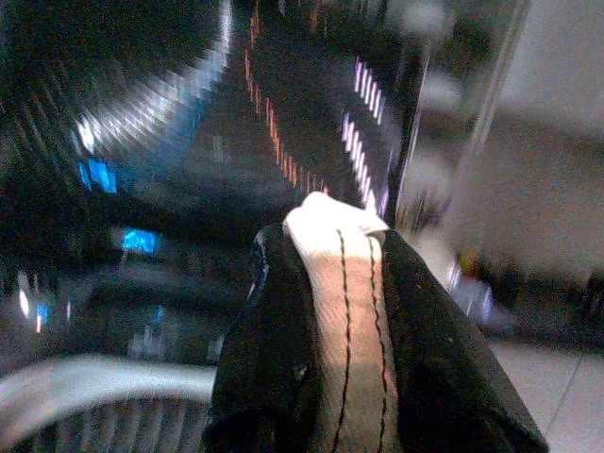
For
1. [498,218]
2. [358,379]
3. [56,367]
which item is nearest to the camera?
[358,379]

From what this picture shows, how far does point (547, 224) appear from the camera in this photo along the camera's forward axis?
0.866m

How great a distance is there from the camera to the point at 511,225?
85.7cm

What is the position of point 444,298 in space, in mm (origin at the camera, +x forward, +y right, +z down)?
(67, 25, 13)

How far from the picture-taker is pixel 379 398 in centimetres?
6.2

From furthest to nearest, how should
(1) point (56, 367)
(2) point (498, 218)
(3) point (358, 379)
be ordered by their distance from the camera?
1. (2) point (498, 218)
2. (1) point (56, 367)
3. (3) point (358, 379)

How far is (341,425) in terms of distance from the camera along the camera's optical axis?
61mm

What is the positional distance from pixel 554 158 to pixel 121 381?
0.889 m

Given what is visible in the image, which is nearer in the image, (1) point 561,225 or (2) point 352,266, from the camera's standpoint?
(2) point 352,266

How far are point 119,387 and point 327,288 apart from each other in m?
0.438

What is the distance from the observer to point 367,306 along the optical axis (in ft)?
0.226

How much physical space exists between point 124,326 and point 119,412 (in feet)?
0.400

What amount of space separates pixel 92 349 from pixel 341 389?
1.355ft

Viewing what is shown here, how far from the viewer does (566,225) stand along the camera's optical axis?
0.870 meters

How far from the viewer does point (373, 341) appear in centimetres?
6.6

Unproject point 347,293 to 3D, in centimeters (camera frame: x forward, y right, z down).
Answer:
(7.0, 0.8, 1.3)

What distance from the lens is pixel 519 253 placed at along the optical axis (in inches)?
34.67

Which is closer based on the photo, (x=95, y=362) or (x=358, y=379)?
(x=358, y=379)

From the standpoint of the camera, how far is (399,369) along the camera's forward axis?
6.3cm

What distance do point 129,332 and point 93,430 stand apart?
14.3 centimetres

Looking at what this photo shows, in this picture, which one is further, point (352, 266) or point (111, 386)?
point (111, 386)

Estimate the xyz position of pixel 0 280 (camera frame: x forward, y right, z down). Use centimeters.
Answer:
(36.0, -28.5, 5.5)
